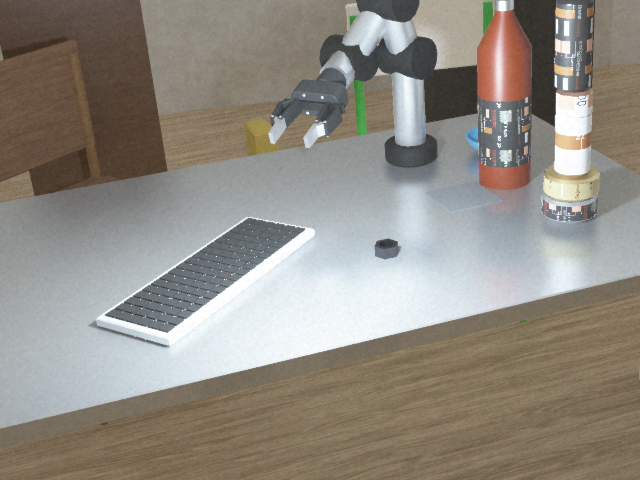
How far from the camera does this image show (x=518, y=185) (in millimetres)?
1647

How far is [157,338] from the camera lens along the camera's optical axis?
1.283 meters

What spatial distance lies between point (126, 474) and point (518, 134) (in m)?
1.263

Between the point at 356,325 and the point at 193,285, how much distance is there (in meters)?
0.256

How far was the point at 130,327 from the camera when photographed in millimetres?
1306

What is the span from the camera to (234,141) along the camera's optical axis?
433.0cm

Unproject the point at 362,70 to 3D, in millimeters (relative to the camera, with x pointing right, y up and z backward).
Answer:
(74, 297, -1711)

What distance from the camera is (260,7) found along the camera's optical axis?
15.124 feet

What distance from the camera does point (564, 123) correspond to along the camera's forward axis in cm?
146.0

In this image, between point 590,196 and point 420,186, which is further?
point 420,186

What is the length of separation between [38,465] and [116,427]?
0.692 feet

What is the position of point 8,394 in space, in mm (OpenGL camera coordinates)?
(-385, -191, -1208)

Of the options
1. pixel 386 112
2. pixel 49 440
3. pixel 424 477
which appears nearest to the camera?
pixel 424 477

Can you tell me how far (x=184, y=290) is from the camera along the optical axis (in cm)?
138.0

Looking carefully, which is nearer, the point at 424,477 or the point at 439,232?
the point at 439,232

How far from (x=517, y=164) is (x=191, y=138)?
9.677ft

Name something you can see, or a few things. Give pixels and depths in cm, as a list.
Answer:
- can (573,45): 140.5 cm

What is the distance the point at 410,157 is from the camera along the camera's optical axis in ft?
5.779
